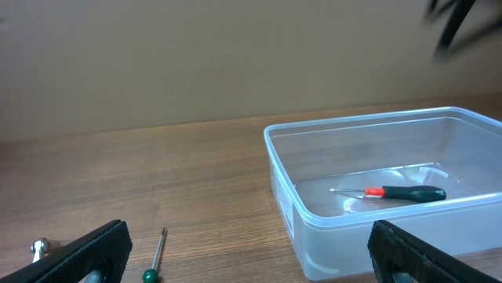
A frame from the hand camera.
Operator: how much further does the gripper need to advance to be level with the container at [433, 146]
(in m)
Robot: approx. 0.281 m
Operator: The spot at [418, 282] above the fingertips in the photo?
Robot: no
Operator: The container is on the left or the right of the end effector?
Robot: right
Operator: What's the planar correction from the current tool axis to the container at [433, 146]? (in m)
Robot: right by 0.284 m, down by 0.107 m
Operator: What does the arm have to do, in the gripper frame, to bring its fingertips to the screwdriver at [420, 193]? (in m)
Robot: right by 0.227 m, down by 0.139 m, forward by 0.204 m
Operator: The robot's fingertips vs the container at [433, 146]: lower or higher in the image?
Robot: lower
